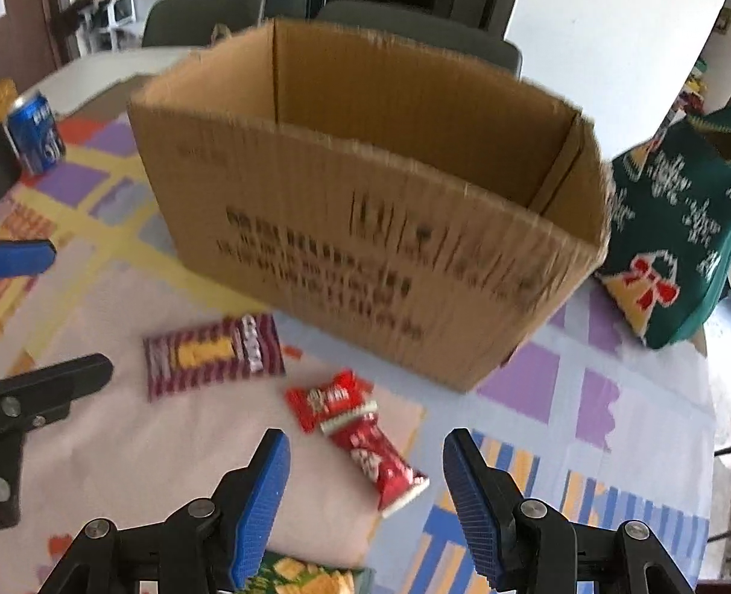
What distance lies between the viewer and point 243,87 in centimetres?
23.0

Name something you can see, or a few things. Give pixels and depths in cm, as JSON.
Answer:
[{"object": "cardboard box", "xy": [361, 236], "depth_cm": 15.3}]

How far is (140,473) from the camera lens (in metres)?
0.177

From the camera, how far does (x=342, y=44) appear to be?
0.218 meters

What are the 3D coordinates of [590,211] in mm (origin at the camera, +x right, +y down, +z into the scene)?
(98, -40, 140)

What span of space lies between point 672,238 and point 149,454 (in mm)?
397

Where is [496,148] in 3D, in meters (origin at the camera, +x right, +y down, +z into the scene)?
(0.091, -0.106, 0.235)

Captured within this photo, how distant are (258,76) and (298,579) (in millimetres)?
331

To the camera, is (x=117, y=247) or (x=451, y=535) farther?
(x=117, y=247)

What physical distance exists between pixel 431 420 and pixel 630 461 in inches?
6.73

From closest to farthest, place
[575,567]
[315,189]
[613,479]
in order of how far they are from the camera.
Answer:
[575,567]
[315,189]
[613,479]

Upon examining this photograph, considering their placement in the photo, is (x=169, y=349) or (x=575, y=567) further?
(x=169, y=349)

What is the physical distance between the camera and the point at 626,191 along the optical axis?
0.235 metres

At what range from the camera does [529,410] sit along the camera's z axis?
0.231 meters

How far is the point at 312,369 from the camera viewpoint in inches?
9.06

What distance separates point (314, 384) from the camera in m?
0.225

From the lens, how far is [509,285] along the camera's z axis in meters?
0.137

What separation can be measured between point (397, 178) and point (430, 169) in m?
0.168
